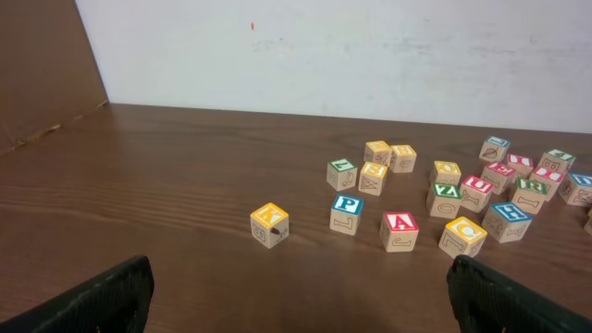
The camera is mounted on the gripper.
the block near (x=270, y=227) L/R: Left.
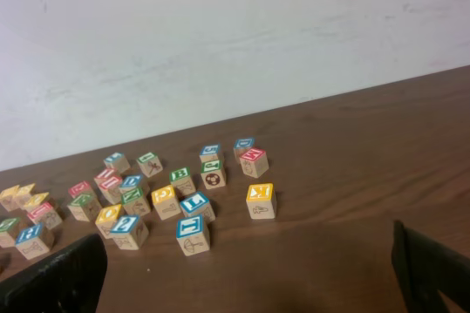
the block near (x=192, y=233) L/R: Left.
